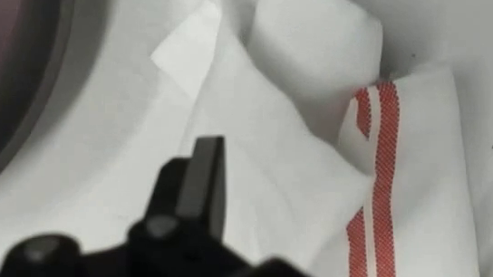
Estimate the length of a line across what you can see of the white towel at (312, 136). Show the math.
Actual span ~ 20.6 cm
Endpoints: (178, 26), (476, 271)
Span in the image = sqrt((476 - 178)**2 + (271 - 26)**2) = 386 px
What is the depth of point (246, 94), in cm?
27.8
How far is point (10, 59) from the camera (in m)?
0.343
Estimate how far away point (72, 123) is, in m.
0.358
